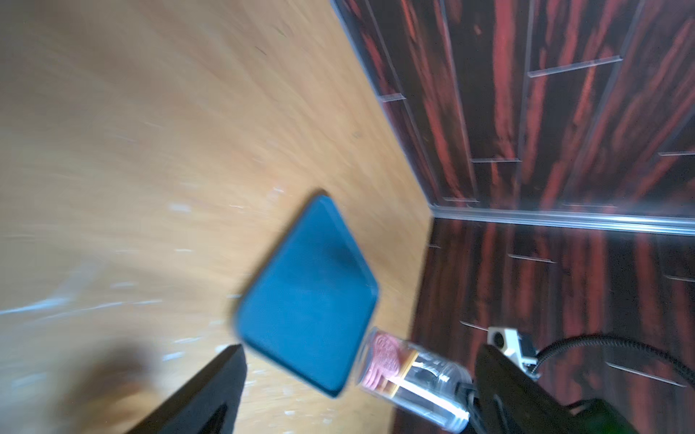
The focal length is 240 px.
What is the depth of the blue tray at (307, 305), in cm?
38.2
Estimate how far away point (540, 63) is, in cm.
38.0
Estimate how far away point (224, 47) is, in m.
0.25
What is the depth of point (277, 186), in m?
0.32
